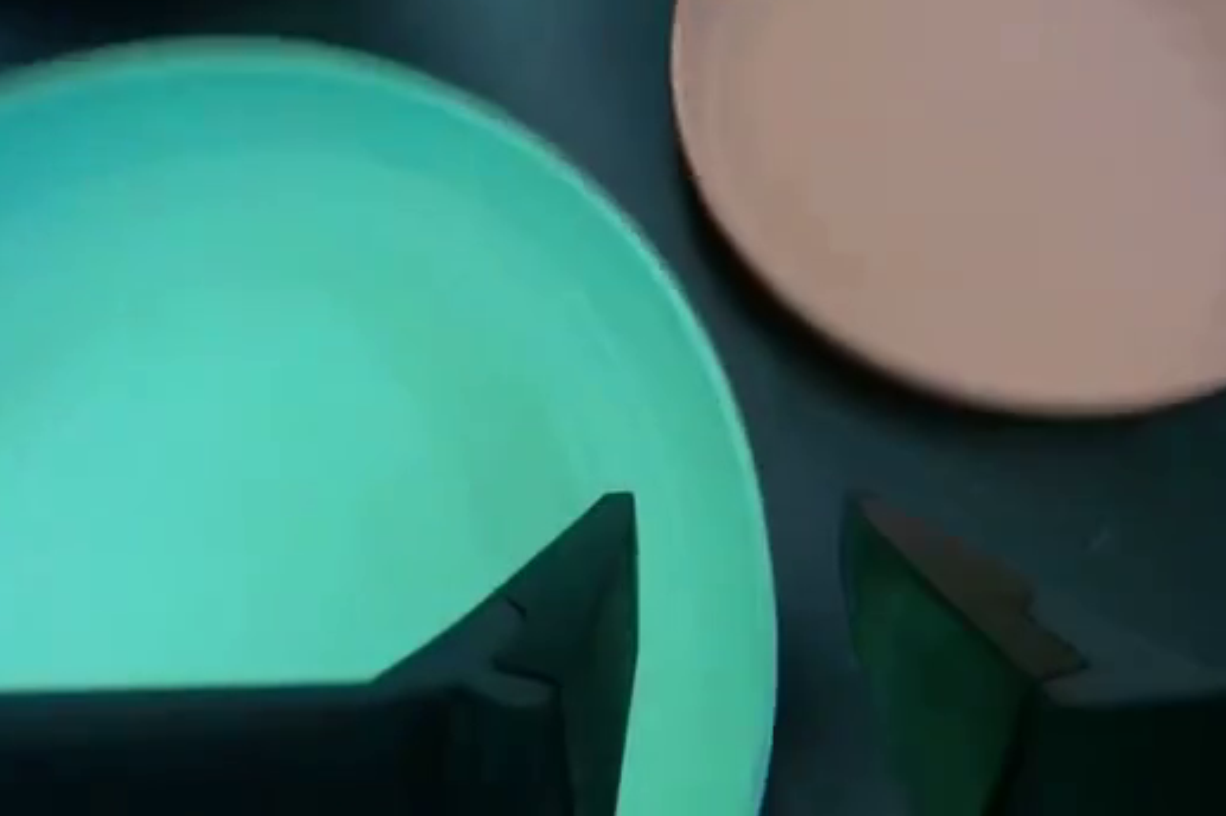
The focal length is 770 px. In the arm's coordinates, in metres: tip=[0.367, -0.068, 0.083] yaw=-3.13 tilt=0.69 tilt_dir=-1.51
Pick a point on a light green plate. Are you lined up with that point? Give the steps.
Light green plate: pixel (304, 342)
Spot straight below the gripper: (720, 590)
Error right in the picture: about -0.106 m
Error up in the picture: about 0.064 m
Picture right, in the arm's axes = (cos(yaw), sin(yaw)) = (cos(-3.13), sin(-3.13)) = (-1.000, -0.012)
Picture up, in the arm's axes = (-sin(yaw), cos(yaw)) = (0.012, -1.000)
Move = error right * picture right + error up * picture up = -0.106 * (-1.000, -0.012) + 0.064 * (0.012, -1.000) = (0.107, -0.063) m
Target = tip + move = (0.367, -0.068) + (0.107, -0.063) = (0.474, -0.131) m
Length of the move = sqrt(0.107^2 + (-0.063)^2) = 0.124 m
Lined up (within 0.02 m)? 0.124 >= 0.02, so no
